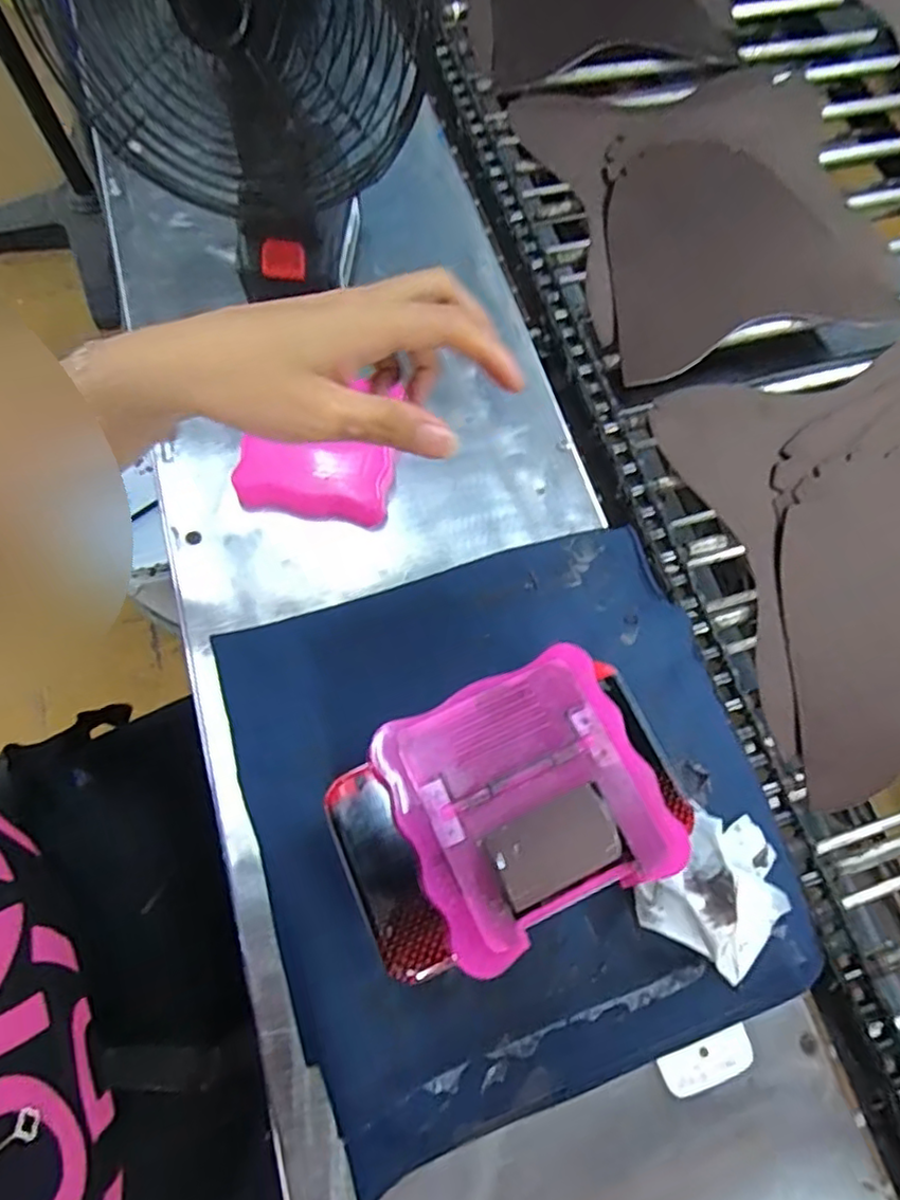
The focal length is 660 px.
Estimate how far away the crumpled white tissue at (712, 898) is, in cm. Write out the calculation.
Endpoints: (746, 815), (665, 937)
Physical size: about 8.2 cm
Apparent size = sqrt((746 - 665)^2 + (937 - 815)^2) = 146 px
Depth = focal length * physical size / apparent size = 660 * 8.2 / 146 = 37.1 cm
